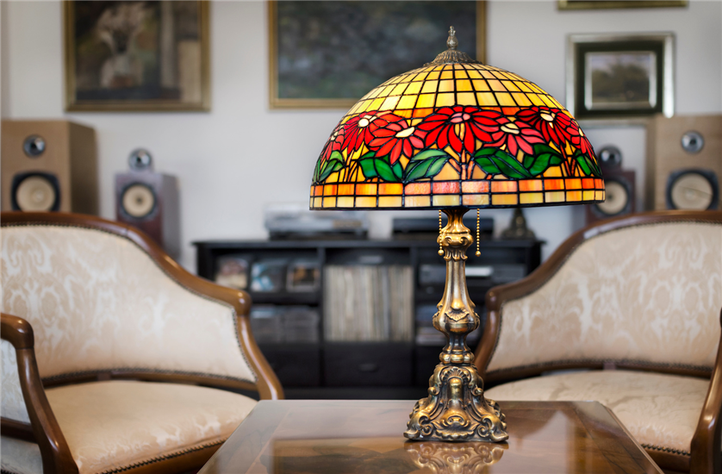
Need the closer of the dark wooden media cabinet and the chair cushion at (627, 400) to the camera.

the chair cushion

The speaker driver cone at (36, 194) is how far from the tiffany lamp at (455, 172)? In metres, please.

1.95 m

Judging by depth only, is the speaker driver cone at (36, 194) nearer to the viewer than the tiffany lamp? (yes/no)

no

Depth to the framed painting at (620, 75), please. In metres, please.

2.73 m

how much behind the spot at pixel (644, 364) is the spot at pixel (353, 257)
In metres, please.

0.93 m

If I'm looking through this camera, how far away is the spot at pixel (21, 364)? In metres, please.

1.36 m

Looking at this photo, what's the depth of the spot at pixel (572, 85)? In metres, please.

2.72 m

